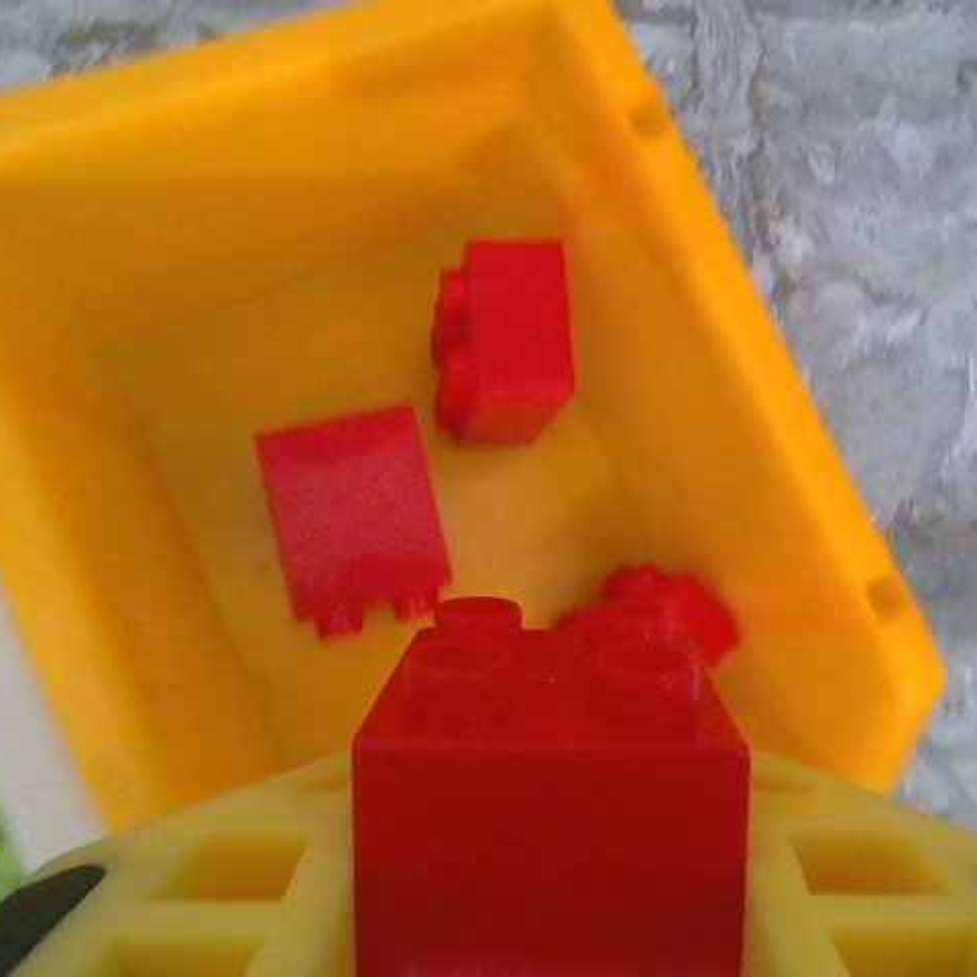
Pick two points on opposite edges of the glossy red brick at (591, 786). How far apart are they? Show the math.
Actual size ≈ 2.6 cm
Opposite edges: (353, 786), (750, 786)
Size in the image = 750 - 353 = 397 px
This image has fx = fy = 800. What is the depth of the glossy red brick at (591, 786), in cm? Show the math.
Distance = focal length · actual size / size in the image = 800 · 2.6 / 397 = 5.2 cm
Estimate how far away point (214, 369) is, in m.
0.185
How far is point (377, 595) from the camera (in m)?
0.155
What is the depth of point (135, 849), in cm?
6.6
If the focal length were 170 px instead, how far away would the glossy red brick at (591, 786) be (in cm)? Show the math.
Distance = focal length · actual size / size in the image = 170 · 2.6 / 397 = 1.1 cm
